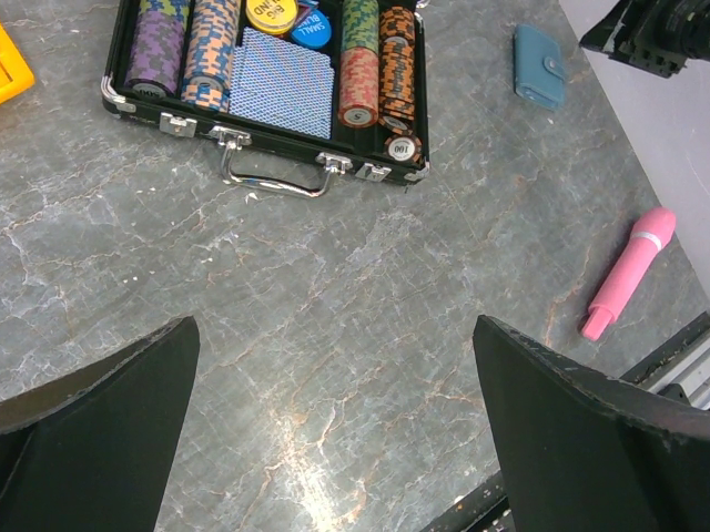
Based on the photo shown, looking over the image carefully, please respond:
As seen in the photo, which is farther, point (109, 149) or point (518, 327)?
point (518, 327)

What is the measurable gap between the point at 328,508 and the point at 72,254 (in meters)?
0.283

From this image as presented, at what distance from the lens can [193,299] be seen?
385 mm

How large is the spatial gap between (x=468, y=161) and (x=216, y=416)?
0.388m

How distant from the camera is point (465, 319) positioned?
49.9cm

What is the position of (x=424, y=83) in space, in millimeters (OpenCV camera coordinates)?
(74, -195, 515)

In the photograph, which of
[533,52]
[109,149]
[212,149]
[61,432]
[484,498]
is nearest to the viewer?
[61,432]

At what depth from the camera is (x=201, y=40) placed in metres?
0.399

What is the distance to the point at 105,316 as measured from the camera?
35.3 centimetres

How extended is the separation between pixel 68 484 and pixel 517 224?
55.4 cm

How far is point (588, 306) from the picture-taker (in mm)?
584

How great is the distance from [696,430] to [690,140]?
0.780m

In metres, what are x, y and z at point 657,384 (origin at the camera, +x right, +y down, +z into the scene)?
(0.376, 0.147, 0.603)

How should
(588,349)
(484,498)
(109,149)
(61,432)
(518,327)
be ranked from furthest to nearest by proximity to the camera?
1. (588,349)
2. (518,327)
3. (484,498)
4. (109,149)
5. (61,432)

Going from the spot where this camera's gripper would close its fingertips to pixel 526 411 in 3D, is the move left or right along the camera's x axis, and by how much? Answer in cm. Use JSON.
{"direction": "right", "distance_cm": 4.5}

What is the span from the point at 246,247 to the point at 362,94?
0.603 ft

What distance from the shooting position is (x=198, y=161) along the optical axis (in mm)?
417

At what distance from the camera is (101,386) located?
89 millimetres

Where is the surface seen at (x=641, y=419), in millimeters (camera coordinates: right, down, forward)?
(43, 23, 73)

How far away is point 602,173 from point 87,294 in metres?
0.645

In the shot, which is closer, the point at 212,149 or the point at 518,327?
the point at 212,149

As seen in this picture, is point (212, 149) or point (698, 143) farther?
point (698, 143)

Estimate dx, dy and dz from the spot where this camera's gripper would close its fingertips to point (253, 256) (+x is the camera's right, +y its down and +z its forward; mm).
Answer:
(-82, -27, 267)

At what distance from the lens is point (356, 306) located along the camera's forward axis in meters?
0.448

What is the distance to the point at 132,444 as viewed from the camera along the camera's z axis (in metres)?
0.099

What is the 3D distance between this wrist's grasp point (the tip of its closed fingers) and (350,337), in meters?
0.291

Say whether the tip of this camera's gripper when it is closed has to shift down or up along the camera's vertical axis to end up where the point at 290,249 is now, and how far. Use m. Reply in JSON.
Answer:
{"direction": "up", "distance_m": 0.034}
